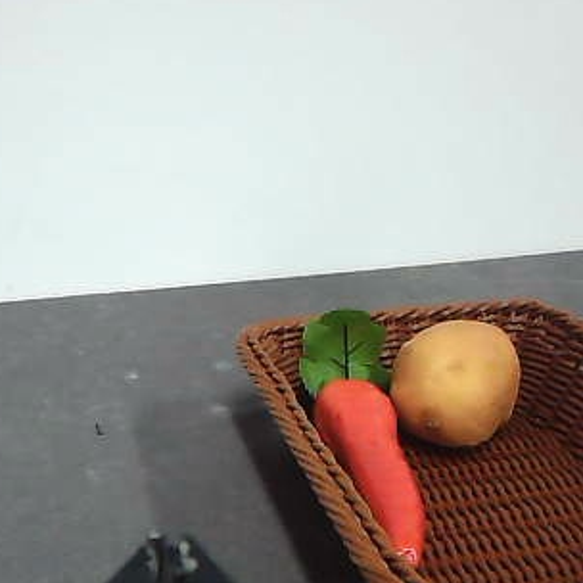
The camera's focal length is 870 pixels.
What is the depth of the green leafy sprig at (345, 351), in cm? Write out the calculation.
Actual size ≈ 4.6 cm
Endpoints: (299, 358), (383, 347)
Size in the image = √((383 - 299)² + (358 - 347)²) = 85 px
Distance = focal length × actual size / size in the image = 870 × 4.6 / 85 = 47.1 cm
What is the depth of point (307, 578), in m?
0.386
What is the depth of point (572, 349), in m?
0.478
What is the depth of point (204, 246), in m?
0.790
